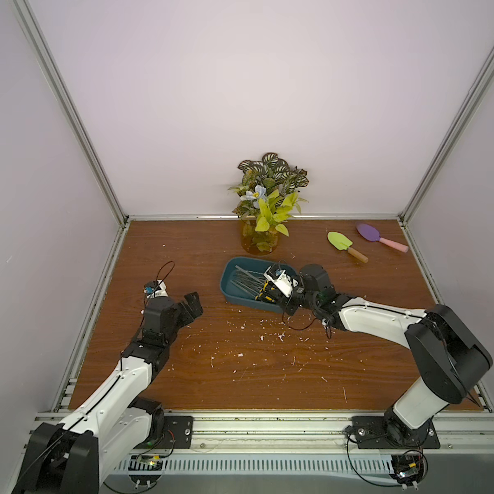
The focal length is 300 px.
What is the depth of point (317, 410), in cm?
79.3
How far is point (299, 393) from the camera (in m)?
0.814
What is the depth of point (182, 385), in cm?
83.6
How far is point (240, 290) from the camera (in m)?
1.024
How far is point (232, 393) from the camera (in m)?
0.819
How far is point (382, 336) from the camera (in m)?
0.576
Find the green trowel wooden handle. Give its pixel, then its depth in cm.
(342, 243), 115.3 cm
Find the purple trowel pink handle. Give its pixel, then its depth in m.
(366, 231), 1.190 m
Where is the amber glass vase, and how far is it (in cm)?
(260, 243), 112.0 cm
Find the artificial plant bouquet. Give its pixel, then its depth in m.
(269, 187), 1.060 m
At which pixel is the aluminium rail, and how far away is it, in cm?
(204, 432), 77.0 cm
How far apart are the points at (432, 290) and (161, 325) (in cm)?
94.6
